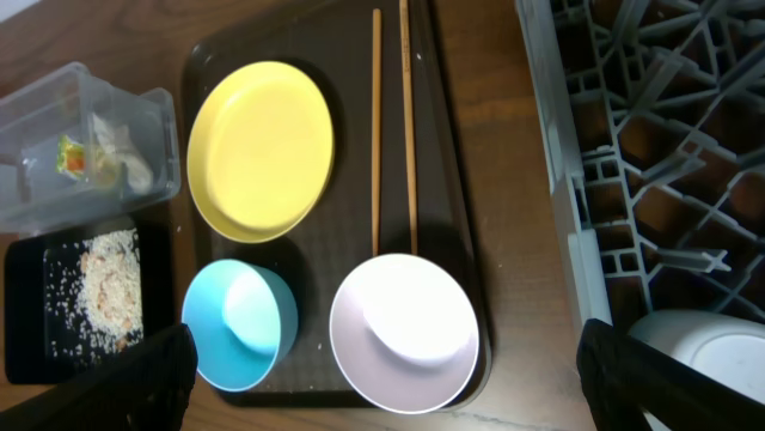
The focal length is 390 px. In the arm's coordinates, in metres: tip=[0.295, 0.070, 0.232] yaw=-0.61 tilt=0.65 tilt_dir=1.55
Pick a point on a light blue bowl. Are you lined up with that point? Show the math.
Light blue bowl: pixel (240, 354)
Going straight down, the gripper lands at: (495, 284)
Error right in the image ~ -0.252 m
Error up in the image ~ -0.080 m
Image right, in the arm's axes = (cos(yaw), sin(yaw)) = (cos(-0.61), sin(-0.61)) = (0.820, -0.573)
Image up, in the arm's axes = (-sin(yaw), cos(yaw)) = (0.573, 0.820)
Move = error right * image right + error up * image up = -0.252 * (0.820, -0.573) + (-0.080) * (0.573, 0.820) = (-0.252, 0.079) m
Target = tip + move = (0.295, 0.070) + (-0.252, 0.079) = (0.043, 0.149) m
Length of the move = sqrt((-0.252)**2 + 0.079**2) = 0.264 m
Lined up (within 0.02 m)? 0.264 >= 0.02, so no
